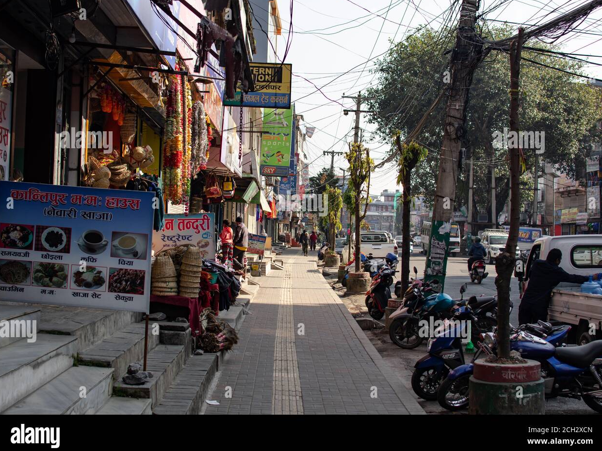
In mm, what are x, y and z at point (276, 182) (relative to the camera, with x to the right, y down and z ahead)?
(-2024, -3601, 46945)

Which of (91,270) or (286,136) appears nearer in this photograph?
(91,270)

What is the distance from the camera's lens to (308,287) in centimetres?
1920

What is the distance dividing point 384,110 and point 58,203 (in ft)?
125

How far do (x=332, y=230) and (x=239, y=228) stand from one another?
18.8m

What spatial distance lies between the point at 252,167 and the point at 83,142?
17.5 meters

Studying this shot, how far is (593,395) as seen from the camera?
19.7 feet

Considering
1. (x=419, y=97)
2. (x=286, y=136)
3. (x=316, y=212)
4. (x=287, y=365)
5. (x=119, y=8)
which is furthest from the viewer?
(x=316, y=212)

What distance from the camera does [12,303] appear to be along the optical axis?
5.53 meters

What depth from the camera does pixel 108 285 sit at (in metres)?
5.05

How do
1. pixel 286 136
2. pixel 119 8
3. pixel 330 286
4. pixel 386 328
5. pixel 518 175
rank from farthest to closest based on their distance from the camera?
pixel 286 136 > pixel 330 286 > pixel 386 328 > pixel 119 8 > pixel 518 175

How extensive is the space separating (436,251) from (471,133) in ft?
98.8

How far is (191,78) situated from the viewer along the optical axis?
11014 mm

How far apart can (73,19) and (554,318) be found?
8.15 m

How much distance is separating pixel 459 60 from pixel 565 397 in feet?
23.3

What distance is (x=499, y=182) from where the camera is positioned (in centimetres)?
4776

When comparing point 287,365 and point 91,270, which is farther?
point 287,365

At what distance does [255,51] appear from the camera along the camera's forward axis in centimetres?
2553

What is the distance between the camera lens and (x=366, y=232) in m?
32.4

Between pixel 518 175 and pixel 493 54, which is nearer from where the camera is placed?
pixel 518 175

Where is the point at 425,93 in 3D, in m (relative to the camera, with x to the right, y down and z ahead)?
(7.99, -8.48, 36.03)

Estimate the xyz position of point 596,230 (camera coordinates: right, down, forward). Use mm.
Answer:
(25306, 458, 48154)

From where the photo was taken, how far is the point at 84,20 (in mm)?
6377
